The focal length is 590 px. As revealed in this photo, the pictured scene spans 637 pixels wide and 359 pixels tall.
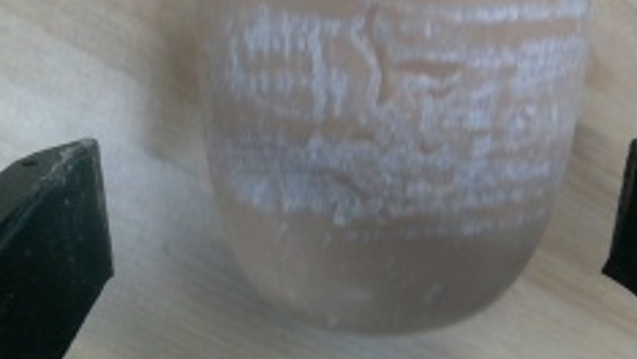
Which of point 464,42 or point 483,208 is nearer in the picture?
point 464,42

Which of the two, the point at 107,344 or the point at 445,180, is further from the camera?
the point at 107,344

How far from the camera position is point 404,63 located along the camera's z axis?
69mm

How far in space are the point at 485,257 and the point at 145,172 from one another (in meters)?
0.066

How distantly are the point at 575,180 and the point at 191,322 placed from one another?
0.086m

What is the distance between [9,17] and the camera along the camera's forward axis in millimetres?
104

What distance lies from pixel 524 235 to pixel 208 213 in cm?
6.1

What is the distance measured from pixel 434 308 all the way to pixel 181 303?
0.192 ft

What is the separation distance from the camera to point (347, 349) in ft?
0.442

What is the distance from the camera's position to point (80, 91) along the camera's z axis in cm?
10.9

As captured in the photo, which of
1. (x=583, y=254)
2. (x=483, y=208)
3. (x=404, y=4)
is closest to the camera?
(x=404, y=4)

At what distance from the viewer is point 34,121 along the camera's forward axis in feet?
0.368

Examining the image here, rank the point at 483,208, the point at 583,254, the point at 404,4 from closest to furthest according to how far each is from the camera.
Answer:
the point at 404,4
the point at 483,208
the point at 583,254

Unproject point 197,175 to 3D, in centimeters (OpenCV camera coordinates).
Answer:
(-2.4, -0.1, 11.6)

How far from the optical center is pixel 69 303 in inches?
3.26

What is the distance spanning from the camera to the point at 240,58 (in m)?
0.073

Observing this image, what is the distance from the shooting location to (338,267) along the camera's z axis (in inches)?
3.64

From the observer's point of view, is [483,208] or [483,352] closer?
[483,208]

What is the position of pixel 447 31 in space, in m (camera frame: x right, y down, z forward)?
(0.015, -0.017, 0.067)

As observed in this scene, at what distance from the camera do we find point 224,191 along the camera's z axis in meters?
0.081

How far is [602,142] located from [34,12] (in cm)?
10.7

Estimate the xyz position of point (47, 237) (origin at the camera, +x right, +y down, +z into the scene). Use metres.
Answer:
(-0.034, 0.007, 0.076)
